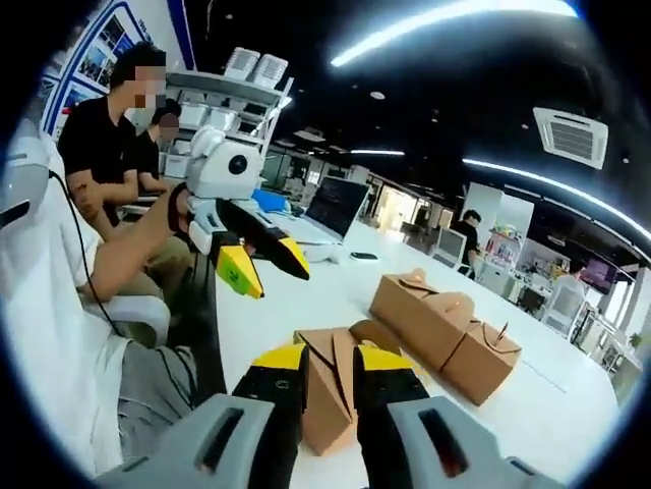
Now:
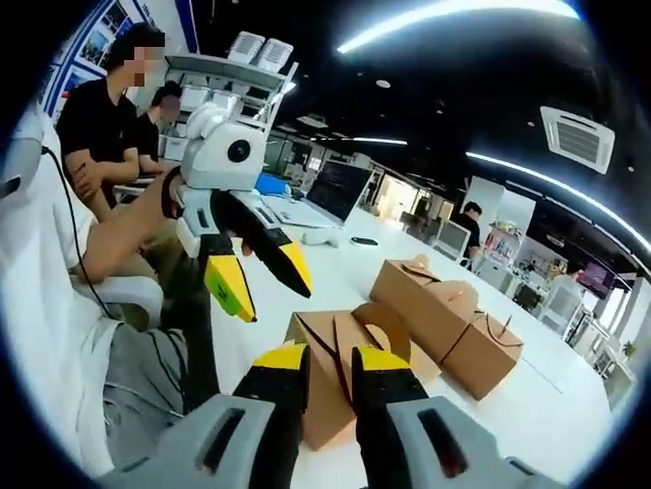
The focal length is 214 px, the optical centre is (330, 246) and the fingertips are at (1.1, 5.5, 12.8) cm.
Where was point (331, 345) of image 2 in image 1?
[329, 359]
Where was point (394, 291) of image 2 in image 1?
[392, 305]
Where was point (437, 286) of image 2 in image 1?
[434, 298]
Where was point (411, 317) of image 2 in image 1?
[408, 329]
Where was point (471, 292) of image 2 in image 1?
[467, 302]
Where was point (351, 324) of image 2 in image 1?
[349, 340]
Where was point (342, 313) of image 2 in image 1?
[340, 330]
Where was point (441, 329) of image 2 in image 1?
[439, 339]
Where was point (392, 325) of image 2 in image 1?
[387, 342]
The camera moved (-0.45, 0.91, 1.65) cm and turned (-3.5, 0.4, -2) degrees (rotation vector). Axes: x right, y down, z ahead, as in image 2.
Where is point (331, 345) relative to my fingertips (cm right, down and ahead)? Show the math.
Same point in image 1: (329, 359)
Lens distortion: small
With the camera's turn undone = (329, 359) rotated by (3.5, -0.4, 2) degrees = (324, 343)
Disparity in x = 324 − 331 = -7 px, too small to triangulate
Estimated depth ≈ 13.4 cm
Right of the camera ≈ 0.0 cm
Down from the camera ≈ 6.7 cm
Offset = (right, down, depth) − fingertips = (0.0, 6.7, 13.4) − (1.1, 5.5, 12.8) = (-1.1, 1.2, 0.6) cm
If I closed now, would that point be between the fingertips? maybe
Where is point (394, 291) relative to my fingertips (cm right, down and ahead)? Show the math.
Same point in image 1: (392, 305)
Lens distortion: small
With the camera's turn undone = (392, 305) rotated by (3.5, -0.4, 2) degrees = (388, 293)
Disparity in x = 388 − 394 = -6 px, too small to triangulate
Estimated depth ≈ 35.6 cm
Right of the camera ≈ 11.1 cm
Down from the camera ≈ 7.9 cm
Offset = (right, down, depth) − fingertips = (11.1, 7.9, 35.6) − (1.1, 5.5, 12.8) = (10.0, 2.4, 22.8) cm
If I closed now, would that point be between the fingertips? no
